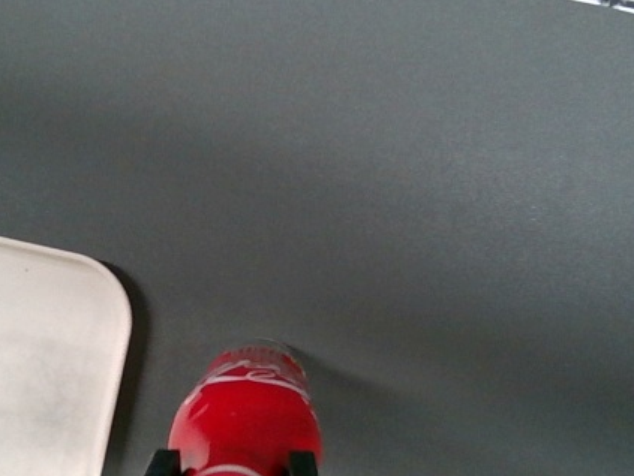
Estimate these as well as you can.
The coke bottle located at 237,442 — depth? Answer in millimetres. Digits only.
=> 142
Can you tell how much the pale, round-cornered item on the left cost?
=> No, I can't tell its price from this photo.
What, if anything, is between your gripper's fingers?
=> A shiny red object with white lettering is between my gripper's fingers.
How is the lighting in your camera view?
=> Rather dim, with soft shadows
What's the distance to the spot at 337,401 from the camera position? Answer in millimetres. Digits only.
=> 295
